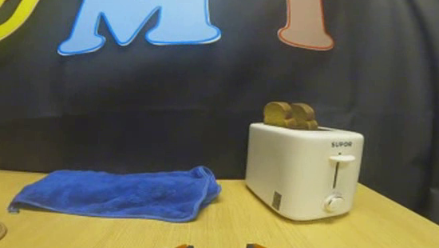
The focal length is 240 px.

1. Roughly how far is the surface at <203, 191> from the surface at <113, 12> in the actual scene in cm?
roughly 52.2 cm
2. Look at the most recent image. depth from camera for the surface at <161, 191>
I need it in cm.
roughly 39.8 cm
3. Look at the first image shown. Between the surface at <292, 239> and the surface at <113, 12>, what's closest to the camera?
the surface at <292, 239>
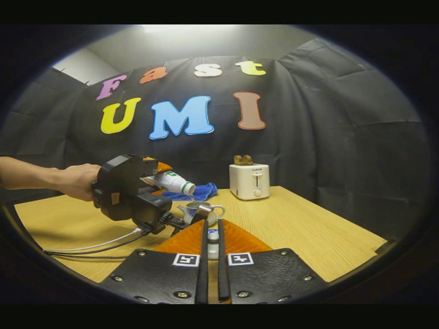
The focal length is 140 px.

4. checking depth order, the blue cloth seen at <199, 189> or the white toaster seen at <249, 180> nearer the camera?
the white toaster
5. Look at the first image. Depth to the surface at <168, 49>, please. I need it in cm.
roughly 51.8 cm
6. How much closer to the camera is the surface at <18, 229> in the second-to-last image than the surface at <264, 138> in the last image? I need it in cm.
51.2 cm
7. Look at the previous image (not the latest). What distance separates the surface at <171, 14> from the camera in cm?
roughly 50.8 cm
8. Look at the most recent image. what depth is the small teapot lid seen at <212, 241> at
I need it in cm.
roughly 9.8 cm
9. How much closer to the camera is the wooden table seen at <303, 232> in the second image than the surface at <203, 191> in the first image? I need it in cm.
19.0 cm
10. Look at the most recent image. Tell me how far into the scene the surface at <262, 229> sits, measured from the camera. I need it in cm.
roughly 28.3 cm
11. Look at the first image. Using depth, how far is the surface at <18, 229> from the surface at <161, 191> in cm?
roughly 27.5 cm
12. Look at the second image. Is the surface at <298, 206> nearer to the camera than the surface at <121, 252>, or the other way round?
the surface at <121, 252>
